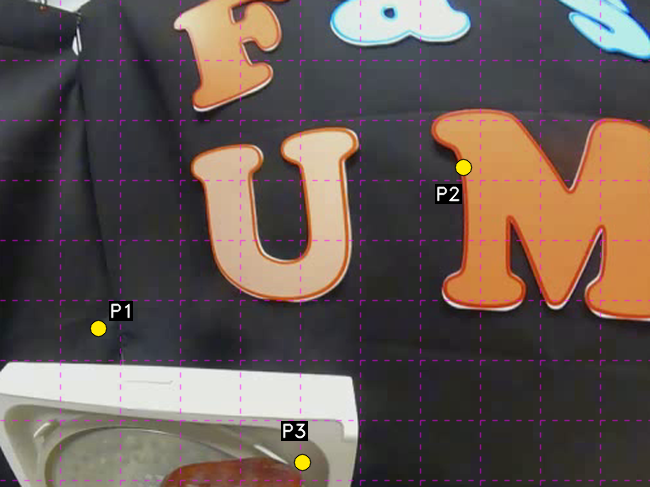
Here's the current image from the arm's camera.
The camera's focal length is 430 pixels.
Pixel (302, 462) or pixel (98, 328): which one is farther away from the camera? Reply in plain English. Pixel (98, 328) is deeper.
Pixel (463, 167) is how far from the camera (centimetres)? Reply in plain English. 58.3 centimeters from the camera.
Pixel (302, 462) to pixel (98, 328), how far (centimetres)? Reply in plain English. My estimate is 80.8 centimeters.
